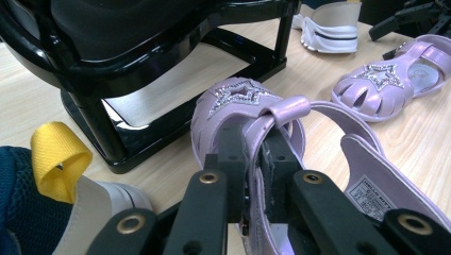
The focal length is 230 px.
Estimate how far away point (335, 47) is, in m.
0.341
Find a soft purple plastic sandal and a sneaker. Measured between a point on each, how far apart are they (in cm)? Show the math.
Soft purple plastic sandal: at (374, 90), depth ≈ 24.3 cm
Sneaker: at (326, 19), depth ≈ 34.1 cm
Difference in the image plane ≈ 12.2 cm
Depth difference = 34.1 - 24.3 = 9.8 cm
Straight-line distance = sqrt(difference in the image plane^2 + depth difference^2) = sqrt(12.2^2 + 9.8^2) = 15.6 cm
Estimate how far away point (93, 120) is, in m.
0.169
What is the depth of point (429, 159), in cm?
23.0
